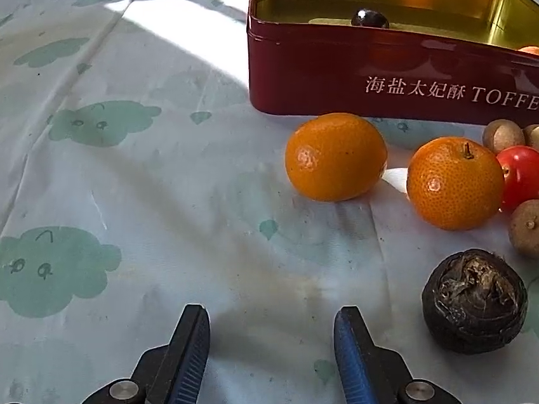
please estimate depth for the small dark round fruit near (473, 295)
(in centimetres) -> 11.1
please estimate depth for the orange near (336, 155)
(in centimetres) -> 14.3
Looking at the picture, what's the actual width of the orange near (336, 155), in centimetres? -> 4.0
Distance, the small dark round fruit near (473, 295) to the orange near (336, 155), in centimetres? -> 7.1
